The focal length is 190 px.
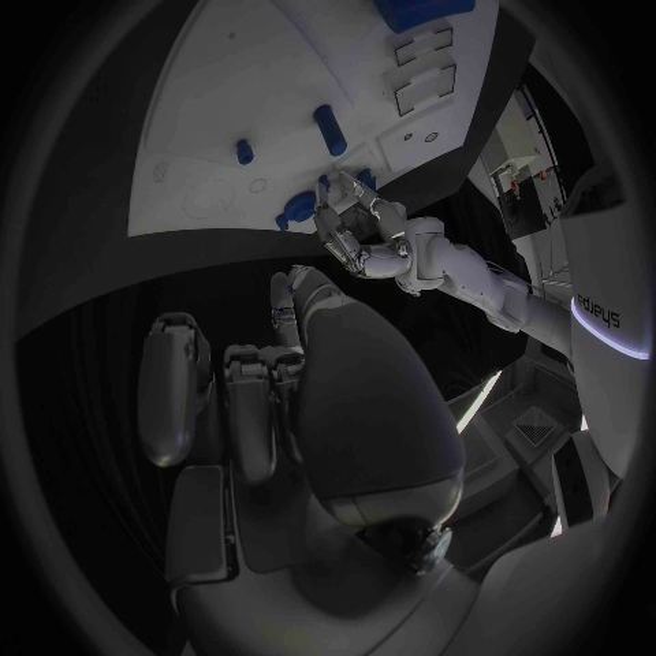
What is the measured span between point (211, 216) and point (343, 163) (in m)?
0.19

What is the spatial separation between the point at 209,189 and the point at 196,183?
0.02 metres

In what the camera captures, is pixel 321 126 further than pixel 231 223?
No

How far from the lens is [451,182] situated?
42.0cm

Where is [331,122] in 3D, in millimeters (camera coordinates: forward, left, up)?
(115, -6, 135)

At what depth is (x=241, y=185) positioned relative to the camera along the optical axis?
0.18m

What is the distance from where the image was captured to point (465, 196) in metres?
1.01

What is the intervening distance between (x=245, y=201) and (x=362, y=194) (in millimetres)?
165

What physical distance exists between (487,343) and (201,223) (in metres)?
1.70

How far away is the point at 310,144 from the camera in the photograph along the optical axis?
152mm

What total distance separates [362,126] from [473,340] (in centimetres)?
149.8

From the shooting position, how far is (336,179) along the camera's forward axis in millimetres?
254

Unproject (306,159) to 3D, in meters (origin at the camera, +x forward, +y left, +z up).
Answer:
(0.183, 0.020, 0.160)

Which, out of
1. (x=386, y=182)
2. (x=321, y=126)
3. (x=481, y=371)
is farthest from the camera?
(x=481, y=371)

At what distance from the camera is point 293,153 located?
0.16 m

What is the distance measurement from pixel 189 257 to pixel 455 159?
0.57 m

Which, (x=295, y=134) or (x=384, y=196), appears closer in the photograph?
(x=295, y=134)

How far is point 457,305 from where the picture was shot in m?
1.07

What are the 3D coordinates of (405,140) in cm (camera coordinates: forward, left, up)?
(19.2, -11.5, 21.1)

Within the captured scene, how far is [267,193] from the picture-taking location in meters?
0.22

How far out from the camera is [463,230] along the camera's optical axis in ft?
3.57

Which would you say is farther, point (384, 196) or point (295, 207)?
point (384, 196)

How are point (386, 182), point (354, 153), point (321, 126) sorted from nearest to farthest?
point (321, 126) → point (354, 153) → point (386, 182)
